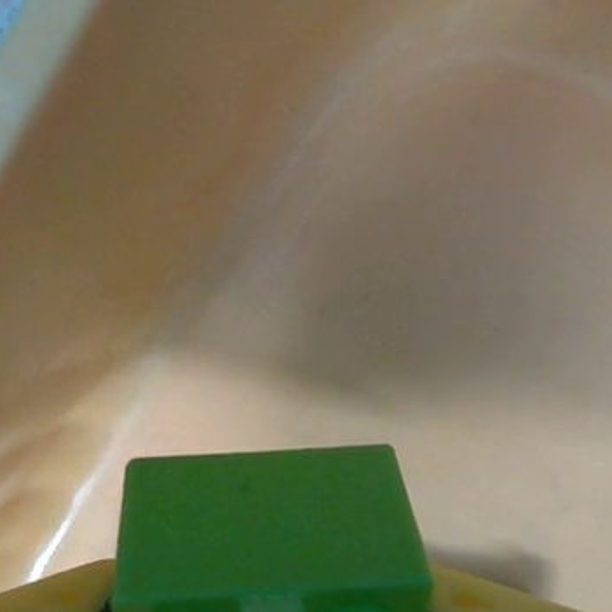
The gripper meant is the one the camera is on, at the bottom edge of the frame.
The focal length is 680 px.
To line the gripper up with the green brick, it should move 0.0 inches to the right and 0.7 inches up.
